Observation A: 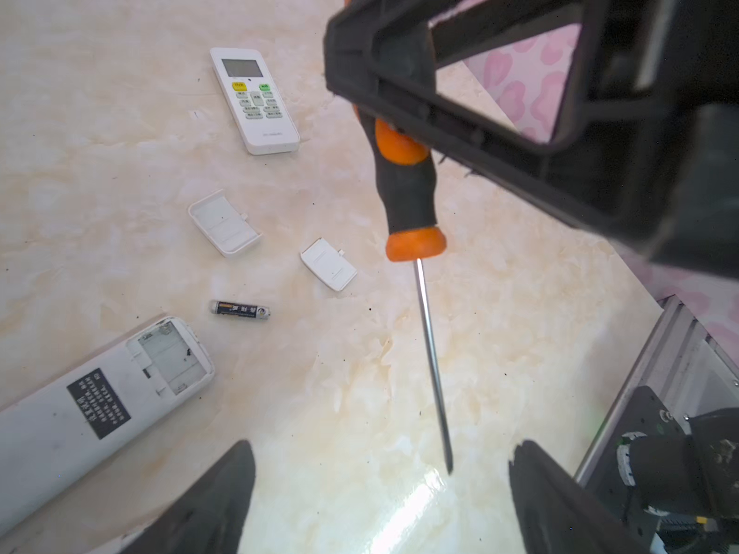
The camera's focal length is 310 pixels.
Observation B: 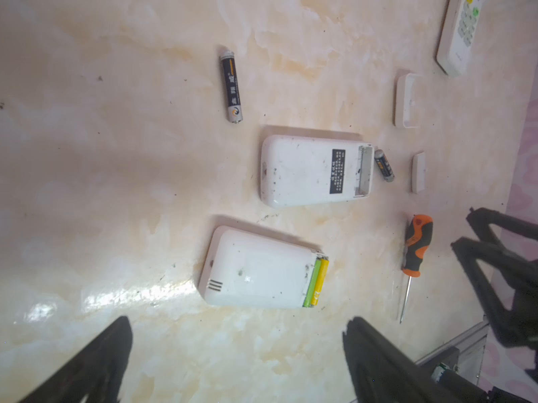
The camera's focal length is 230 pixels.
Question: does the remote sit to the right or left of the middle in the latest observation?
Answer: right

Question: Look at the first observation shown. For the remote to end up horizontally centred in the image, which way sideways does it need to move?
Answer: right

